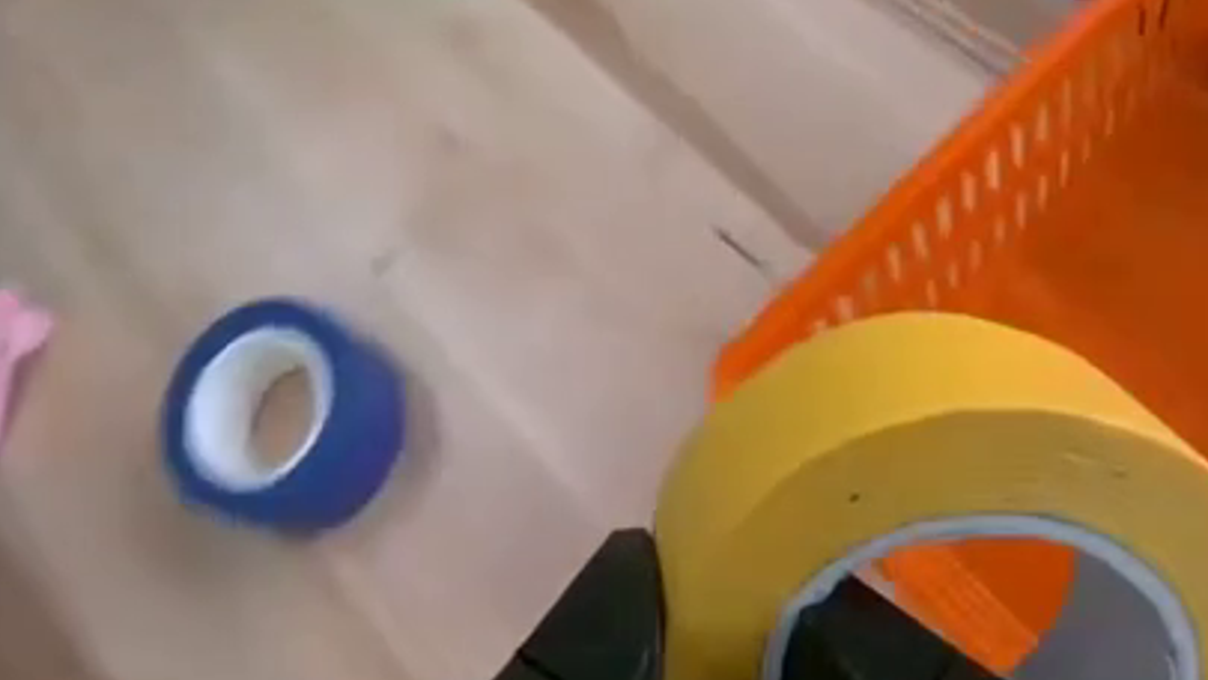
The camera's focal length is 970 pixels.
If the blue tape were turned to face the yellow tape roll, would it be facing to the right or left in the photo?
right
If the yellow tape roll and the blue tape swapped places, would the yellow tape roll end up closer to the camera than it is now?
no
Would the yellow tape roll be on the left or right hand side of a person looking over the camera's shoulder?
right
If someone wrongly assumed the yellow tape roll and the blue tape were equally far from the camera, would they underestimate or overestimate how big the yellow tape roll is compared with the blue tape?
overestimate
